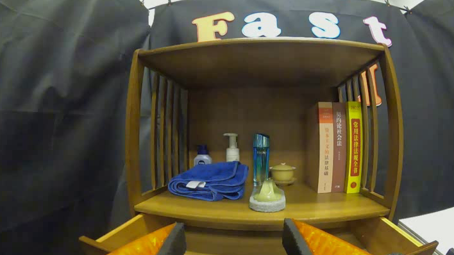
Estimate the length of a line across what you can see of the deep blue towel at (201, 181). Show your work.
True size ≈ 21.0 cm
Edge pixels: (168, 184), (246, 179)
Apparent size = √((246 - 168)² + (184 - 179)²) = 78 px
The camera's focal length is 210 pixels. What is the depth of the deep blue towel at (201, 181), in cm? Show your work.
Distance = focal length · true size / apparent size = 210 · 21.0 / 78 = 56.5 cm
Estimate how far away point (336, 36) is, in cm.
116.5
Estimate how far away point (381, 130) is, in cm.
107.7
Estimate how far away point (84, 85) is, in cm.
73.6
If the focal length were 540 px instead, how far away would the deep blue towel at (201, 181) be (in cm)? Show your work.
Distance = focal length · true size / apparent size = 540 · 21.0 / 78 = 145.4 cm
